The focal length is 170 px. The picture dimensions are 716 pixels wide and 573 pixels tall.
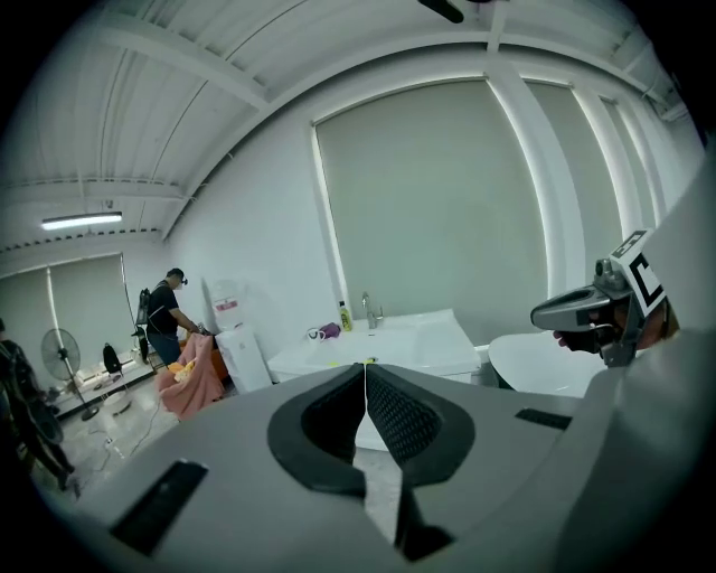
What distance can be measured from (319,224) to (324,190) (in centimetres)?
34.1

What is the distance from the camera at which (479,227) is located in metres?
0.97

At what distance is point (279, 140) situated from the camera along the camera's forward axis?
114.5 cm

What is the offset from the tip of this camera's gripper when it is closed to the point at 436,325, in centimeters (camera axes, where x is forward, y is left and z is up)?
(83.3, -44.5, -18.9)

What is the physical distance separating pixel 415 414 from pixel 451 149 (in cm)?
146.9

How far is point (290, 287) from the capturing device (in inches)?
52.31

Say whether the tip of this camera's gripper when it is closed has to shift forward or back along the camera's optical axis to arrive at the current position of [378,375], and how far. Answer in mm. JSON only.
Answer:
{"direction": "back", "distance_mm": 20}

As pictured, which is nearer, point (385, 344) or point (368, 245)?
point (385, 344)

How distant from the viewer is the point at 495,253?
3.153 feet

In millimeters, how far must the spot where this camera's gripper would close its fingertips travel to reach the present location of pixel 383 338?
874

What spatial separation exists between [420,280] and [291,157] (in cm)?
142.0

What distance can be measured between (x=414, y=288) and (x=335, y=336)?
64.7cm

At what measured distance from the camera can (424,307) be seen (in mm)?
1169

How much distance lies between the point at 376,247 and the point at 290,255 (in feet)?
2.24

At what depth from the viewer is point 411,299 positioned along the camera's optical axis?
1192 mm

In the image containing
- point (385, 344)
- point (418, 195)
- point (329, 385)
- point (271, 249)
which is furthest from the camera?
point (271, 249)

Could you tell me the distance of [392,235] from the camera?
1.16 metres

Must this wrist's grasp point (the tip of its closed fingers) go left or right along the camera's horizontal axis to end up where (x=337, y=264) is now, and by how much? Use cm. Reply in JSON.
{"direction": "left", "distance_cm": 19.1}

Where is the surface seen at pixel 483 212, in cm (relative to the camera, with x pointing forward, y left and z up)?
(94.1, -83.0, 49.0)

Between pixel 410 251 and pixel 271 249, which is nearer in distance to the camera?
pixel 410 251

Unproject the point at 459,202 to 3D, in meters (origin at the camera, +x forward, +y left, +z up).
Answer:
(0.984, -0.666, 0.560)

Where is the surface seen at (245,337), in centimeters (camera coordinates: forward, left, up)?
(139.7, 110.2, -50.7)

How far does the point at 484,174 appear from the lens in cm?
88.4

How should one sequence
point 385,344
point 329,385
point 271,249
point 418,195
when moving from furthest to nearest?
point 271,249 → point 418,195 → point 385,344 → point 329,385

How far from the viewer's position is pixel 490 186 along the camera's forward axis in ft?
2.92

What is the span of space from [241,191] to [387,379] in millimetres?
2010

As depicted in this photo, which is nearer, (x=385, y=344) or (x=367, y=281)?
(x=385, y=344)
